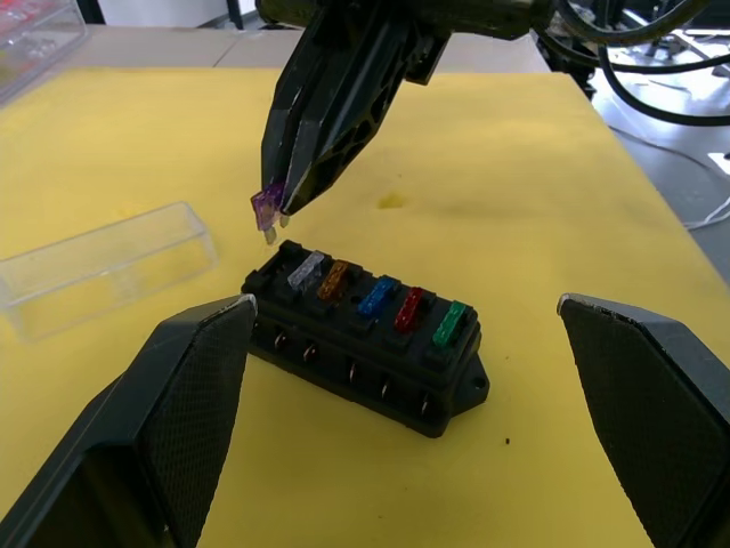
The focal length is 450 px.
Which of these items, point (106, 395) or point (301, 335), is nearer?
point (106, 395)

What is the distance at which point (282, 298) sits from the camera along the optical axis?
0.551 ft

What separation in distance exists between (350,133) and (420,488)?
4.56 inches

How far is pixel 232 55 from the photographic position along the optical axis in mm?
549

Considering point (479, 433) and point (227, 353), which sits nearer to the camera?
point (227, 353)

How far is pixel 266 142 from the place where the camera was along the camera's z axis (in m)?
0.143

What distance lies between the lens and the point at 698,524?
61 mm

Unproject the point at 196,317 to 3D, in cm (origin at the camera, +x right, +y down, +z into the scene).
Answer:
(-3.0, 0.8, 8.0)

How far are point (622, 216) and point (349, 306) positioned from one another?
19.0 centimetres

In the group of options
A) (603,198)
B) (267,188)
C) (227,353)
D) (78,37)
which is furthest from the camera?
(78,37)

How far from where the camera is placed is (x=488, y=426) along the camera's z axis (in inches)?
6.31

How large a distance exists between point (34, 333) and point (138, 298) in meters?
0.044

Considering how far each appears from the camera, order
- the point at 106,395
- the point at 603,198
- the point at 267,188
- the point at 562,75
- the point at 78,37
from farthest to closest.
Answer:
1. the point at 78,37
2. the point at 562,75
3. the point at 603,198
4. the point at 267,188
5. the point at 106,395

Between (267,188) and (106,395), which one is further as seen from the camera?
(267,188)

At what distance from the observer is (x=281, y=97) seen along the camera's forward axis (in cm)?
14.4

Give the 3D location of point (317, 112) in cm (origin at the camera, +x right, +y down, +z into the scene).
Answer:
(-1.4, -4.9, 13.6)

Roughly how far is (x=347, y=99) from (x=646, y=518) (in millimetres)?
125

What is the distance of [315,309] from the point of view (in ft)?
0.533

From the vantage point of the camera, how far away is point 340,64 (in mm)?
140

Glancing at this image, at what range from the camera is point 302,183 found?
0.139m

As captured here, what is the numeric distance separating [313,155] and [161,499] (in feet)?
0.330

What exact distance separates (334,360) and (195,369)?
0.100m

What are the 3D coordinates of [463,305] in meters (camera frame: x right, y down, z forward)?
(0.035, 0.011, 0.158)
